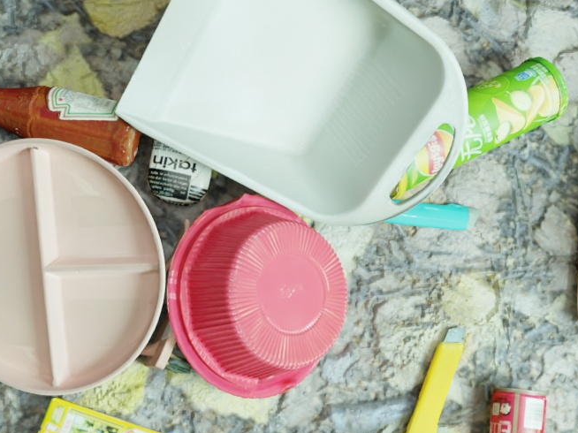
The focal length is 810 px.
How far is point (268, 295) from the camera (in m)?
0.717
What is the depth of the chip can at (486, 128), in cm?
84.1
